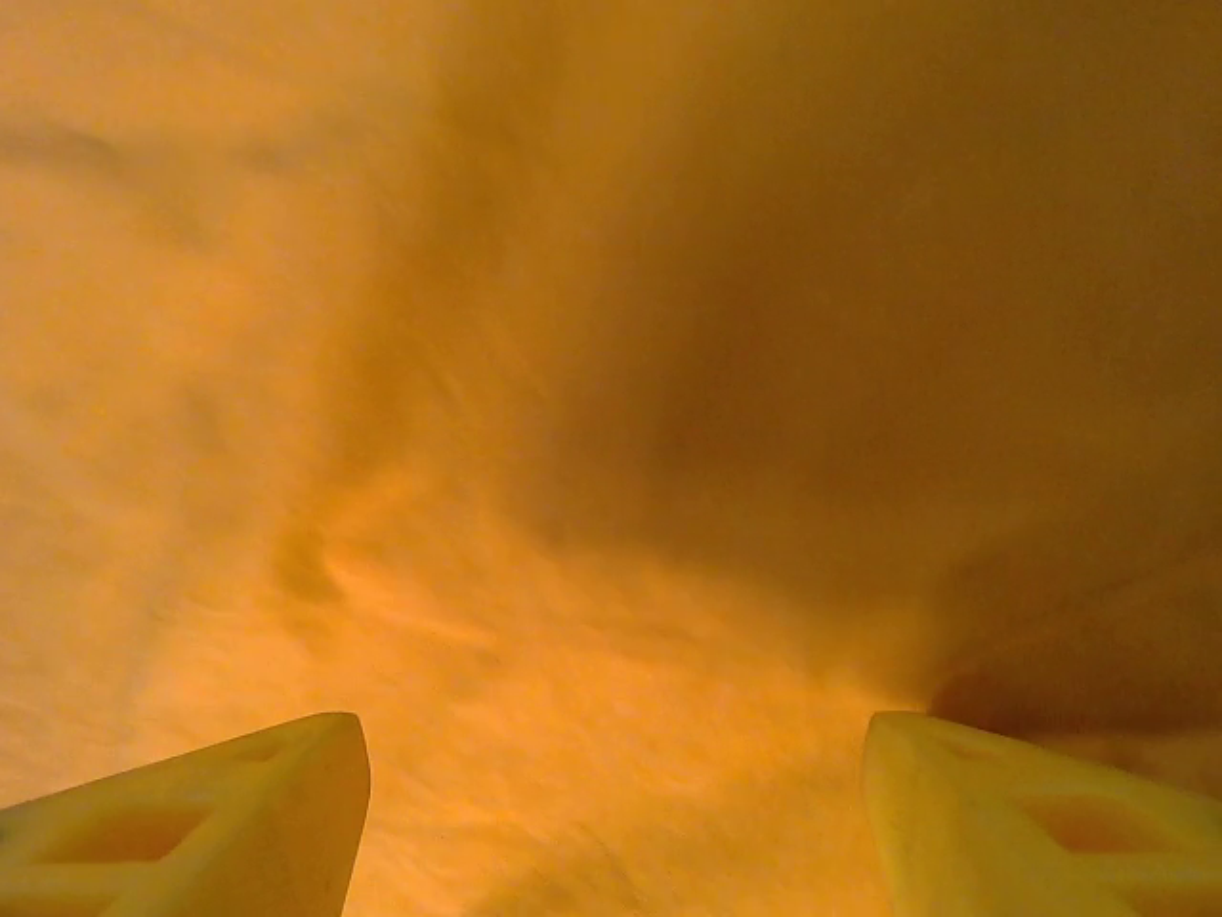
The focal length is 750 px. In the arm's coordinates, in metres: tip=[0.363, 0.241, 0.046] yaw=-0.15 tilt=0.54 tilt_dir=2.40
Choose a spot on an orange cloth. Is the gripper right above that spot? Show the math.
Orange cloth: at (575, 440)
Where the gripper would land: (682, 679)
Error right in the image ~ -0.016 m
Error up in the image ~ 0.035 m
Image right, in the arm's axes = (cos(yaw), sin(yaw)) = (cos(-0.15), sin(-0.15)) = (0.989, -0.149)
Image up, in the arm's axes = (-sin(yaw), cos(yaw)) = (0.149, 0.989)
Move = error right * image right + error up * image up = -0.016 * (0.989, -0.149) + 0.035 * (0.149, 0.989) = (-0.011, 0.037) m
Target = tip + move = (0.363, 0.241) + (-0.011, 0.037) = (0.352, 0.278) m
Distance to move = sqrt((-0.011)**2 + 0.037**2) = 0.039 m
Lined up (within 0.02 m)? 0.039 >= 0.02, so no
